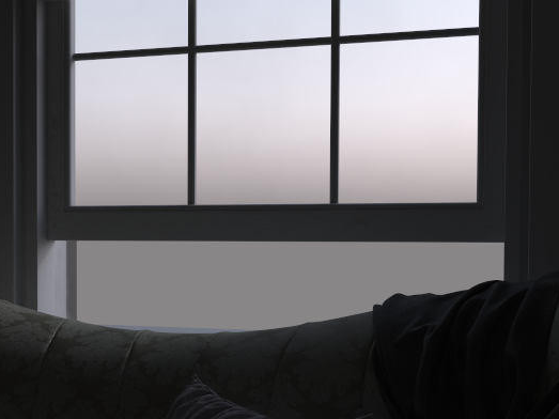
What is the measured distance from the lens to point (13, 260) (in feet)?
9.25

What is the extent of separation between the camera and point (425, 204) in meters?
2.52

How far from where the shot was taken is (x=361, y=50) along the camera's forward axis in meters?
2.62

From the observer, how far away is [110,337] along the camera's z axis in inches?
89.0

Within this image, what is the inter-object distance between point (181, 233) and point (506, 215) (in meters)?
0.92

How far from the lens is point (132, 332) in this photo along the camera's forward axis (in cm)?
228

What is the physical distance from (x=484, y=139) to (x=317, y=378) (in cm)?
88

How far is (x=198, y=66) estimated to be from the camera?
277 cm

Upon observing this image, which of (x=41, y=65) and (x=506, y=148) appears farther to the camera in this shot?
(x=41, y=65)

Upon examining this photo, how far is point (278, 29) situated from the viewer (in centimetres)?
270

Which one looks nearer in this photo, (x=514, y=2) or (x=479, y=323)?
(x=479, y=323)

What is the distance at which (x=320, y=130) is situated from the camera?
265 cm

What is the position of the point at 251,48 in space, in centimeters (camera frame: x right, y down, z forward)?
(-8, -45, 272)

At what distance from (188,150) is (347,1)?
61cm

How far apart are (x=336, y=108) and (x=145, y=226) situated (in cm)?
65

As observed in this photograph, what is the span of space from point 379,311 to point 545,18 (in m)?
0.88

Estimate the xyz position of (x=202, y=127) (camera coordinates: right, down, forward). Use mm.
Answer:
(-222, -235, 2760)

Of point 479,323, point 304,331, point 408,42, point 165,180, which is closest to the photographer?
point 479,323

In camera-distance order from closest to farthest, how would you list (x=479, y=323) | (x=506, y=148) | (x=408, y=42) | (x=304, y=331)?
1. (x=479, y=323)
2. (x=304, y=331)
3. (x=506, y=148)
4. (x=408, y=42)

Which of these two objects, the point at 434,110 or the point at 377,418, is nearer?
the point at 377,418

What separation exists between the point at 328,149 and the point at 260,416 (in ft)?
3.48

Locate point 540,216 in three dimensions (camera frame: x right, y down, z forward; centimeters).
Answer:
(64, 2, 235)

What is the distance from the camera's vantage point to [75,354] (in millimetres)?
2208
